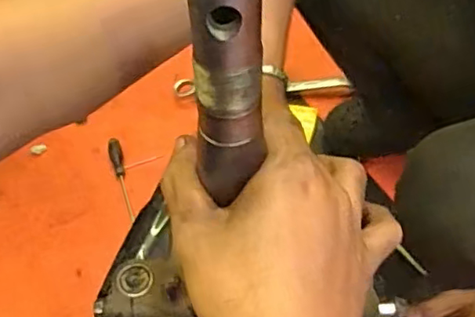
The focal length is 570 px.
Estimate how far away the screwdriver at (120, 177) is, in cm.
103.6
